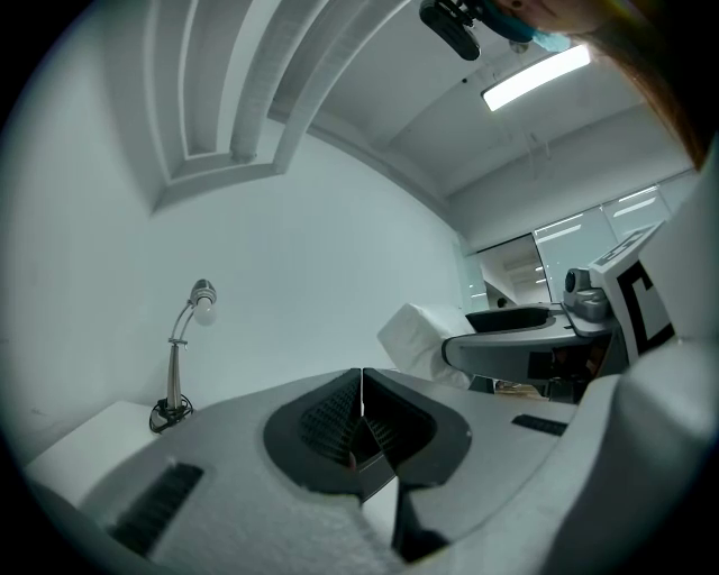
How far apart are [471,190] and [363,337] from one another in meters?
3.29

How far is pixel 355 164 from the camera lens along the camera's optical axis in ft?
3.88

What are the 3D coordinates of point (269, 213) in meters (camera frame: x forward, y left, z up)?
(0.697, 0.423, 0.340)

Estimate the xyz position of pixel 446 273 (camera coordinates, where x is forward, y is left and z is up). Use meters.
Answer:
(1.620, -0.882, 0.138)

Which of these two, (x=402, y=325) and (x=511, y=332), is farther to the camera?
(x=402, y=325)

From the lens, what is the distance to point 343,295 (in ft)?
2.73

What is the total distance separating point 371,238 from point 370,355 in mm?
701

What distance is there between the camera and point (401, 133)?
1.74m

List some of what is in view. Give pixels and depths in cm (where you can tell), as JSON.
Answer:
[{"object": "desk lamp", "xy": [174, 375]}, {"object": "tissue pack", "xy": [418, 338], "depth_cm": 13.3}]

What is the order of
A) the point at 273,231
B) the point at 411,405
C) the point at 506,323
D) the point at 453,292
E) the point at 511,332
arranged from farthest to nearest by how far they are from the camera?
the point at 453,292 → the point at 273,231 → the point at 506,323 → the point at 511,332 → the point at 411,405

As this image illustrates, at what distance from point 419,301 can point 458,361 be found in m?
1.16

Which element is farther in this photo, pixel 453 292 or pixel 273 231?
pixel 453 292

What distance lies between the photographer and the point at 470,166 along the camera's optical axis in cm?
216.2

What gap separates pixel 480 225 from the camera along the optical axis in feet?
7.84

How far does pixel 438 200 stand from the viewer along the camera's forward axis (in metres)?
2.52

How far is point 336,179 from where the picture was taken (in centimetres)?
101.4

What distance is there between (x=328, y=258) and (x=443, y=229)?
5.491 ft

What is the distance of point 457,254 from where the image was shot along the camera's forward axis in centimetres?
198.6
